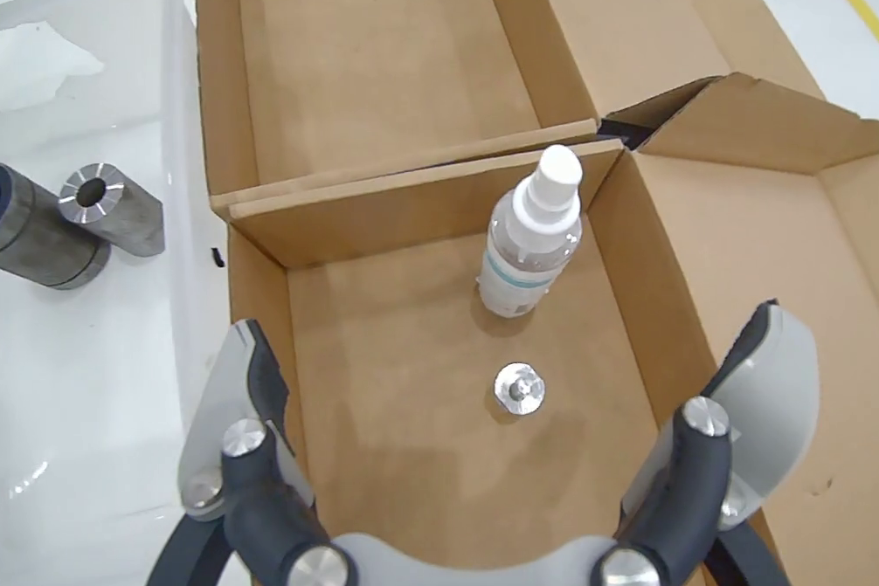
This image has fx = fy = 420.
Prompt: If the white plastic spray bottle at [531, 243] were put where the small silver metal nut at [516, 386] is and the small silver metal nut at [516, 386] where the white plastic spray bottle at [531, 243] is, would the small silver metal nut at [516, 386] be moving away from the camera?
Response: No

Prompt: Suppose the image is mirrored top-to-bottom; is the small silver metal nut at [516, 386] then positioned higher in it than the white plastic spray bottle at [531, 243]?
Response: Yes

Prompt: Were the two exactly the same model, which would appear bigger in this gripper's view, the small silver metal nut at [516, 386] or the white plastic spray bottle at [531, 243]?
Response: The white plastic spray bottle

